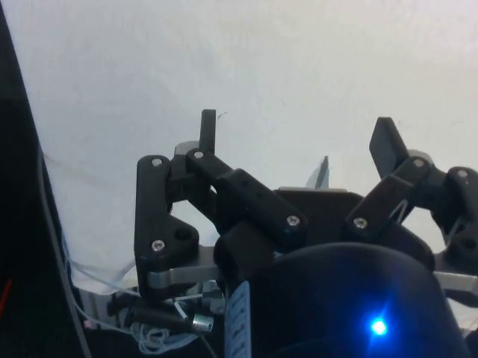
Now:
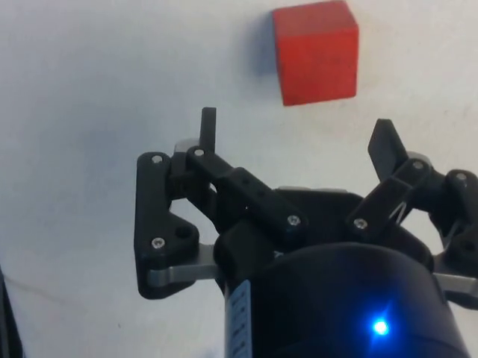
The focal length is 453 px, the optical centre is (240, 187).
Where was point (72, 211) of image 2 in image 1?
[98, 102]
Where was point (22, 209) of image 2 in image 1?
[59, 101]
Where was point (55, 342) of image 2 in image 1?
[90, 226]
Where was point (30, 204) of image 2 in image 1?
[66, 96]
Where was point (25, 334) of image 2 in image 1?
[65, 219]
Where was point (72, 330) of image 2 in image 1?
[104, 213]
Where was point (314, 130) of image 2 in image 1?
[283, 20]
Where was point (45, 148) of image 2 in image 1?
[74, 45]
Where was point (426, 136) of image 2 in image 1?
[375, 22]
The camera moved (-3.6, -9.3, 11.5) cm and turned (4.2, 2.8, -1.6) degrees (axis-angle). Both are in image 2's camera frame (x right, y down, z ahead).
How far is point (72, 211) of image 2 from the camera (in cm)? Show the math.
In image 1: (98, 102)
Lens distortion: small
Without the rotation = (98, 102) rotated by (-4.2, -2.8, 1.6) degrees = (77, 131)
Disparity in y = 131 - 211 = -80 px
Pixels from centre = 131 - 187 = -56 px
Depth = (focal length * move down - pixels from centre * move ahead) / disparity = (453 * (-9.3) - (-56) * 11.5) / (-80) = (-4212.9 - (-644)) / (-80) = -3568.9 / (-80) = 44.6 cm
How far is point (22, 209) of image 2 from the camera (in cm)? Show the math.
In image 1: (59, 101)
Lens distortion: small
Without the rotation = (59, 101) rotated by (-4.2, -2.8, 1.6) degrees = (37, 128)
Disparity in y = 128 - 209 = -81 px
Pixels from centre = 128 - 187 = -59 px
Depth = (focal length * move down - pixels from centre * move ahead) / disparity = (453 * (-9.3) - (-59) * 11.5) / (-81) = (-4212.9 - (-678.5)) / (-81) = -3534.4 / (-81) = 43.6 cm
